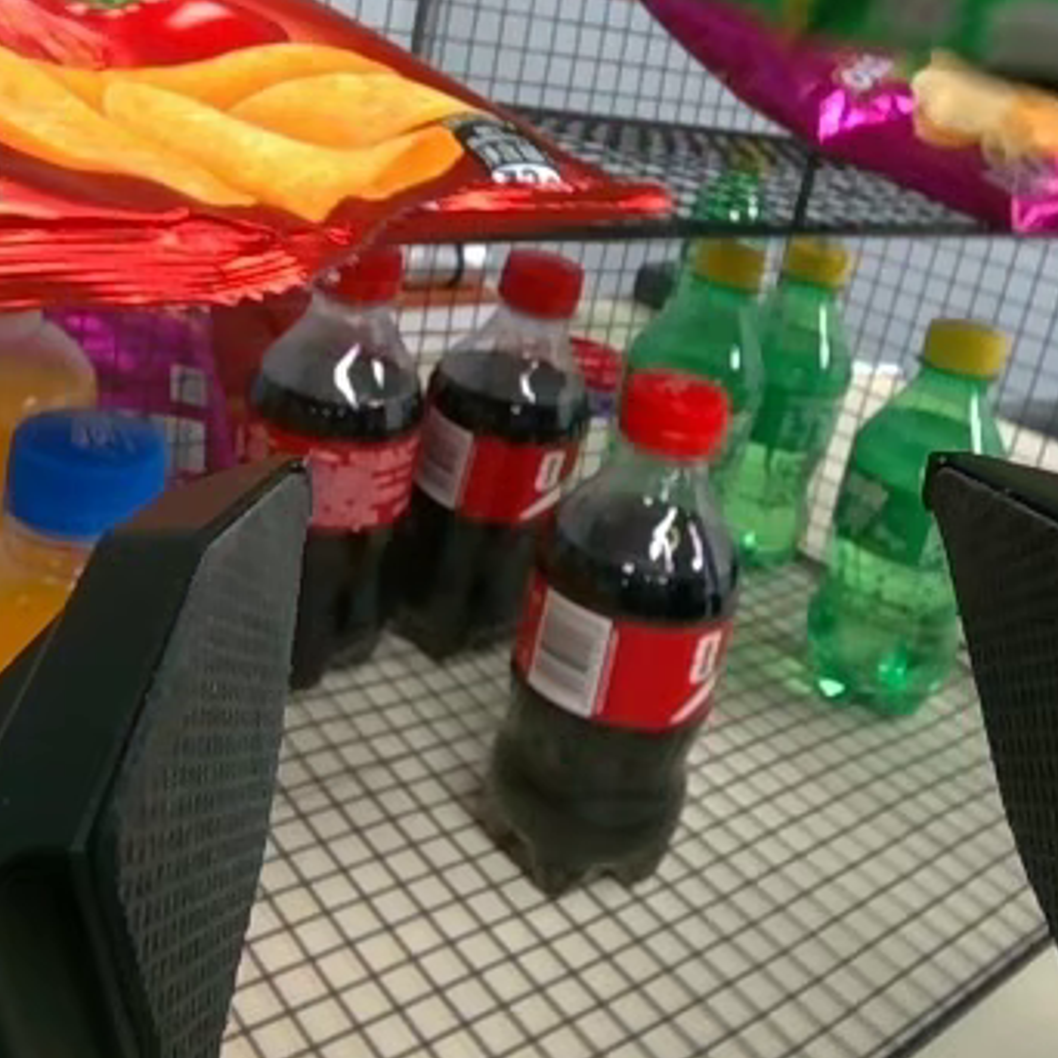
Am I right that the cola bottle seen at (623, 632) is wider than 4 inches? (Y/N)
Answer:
N.
